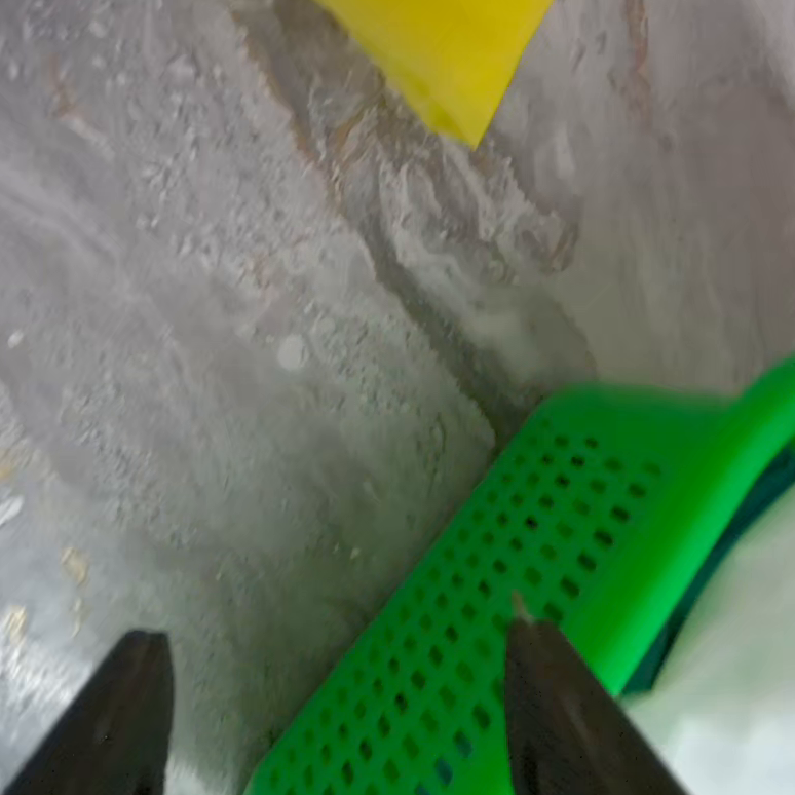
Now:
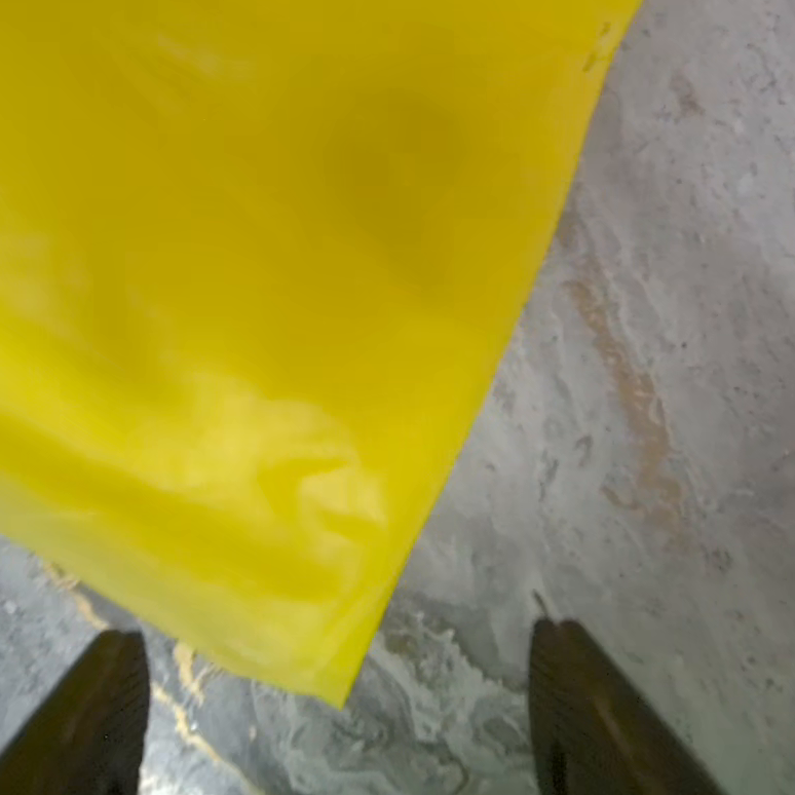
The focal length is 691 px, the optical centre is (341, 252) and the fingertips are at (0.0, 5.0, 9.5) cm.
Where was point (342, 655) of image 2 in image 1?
[489, 89]
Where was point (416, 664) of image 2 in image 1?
[485, 179]
